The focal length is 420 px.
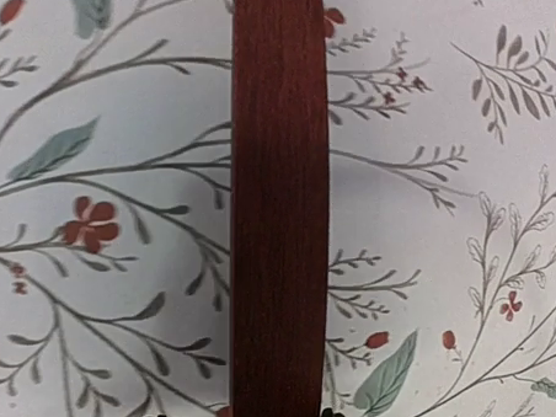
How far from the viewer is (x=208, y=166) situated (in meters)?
0.112

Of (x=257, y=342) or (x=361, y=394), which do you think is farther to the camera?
(x=361, y=394)

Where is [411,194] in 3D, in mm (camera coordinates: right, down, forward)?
(43, -4, 130)

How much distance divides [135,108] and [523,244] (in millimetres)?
146

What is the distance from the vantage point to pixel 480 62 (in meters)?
0.137

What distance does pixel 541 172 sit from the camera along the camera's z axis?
0.148m

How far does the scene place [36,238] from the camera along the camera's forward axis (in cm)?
10.0

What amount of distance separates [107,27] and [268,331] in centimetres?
9.0

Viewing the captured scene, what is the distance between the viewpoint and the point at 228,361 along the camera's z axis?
0.381ft

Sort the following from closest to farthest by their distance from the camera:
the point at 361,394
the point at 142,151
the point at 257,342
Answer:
the point at 257,342
the point at 142,151
the point at 361,394

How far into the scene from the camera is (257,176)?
8.6cm

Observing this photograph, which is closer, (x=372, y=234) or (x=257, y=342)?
(x=257, y=342)

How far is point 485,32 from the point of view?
13.7 centimetres

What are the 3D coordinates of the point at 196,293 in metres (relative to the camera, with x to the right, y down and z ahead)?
(-0.022, 0.023, 0.113)

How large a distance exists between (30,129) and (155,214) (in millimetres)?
43

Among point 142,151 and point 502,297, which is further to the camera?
point 502,297

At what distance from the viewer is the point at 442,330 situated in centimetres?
13.7

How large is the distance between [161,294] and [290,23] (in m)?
0.077

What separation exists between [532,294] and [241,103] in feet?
0.463

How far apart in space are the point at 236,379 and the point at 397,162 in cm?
8.1

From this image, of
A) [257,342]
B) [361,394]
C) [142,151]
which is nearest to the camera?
[257,342]

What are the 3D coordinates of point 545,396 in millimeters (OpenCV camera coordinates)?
(130, 87, 159)

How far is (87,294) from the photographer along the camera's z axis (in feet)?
0.343
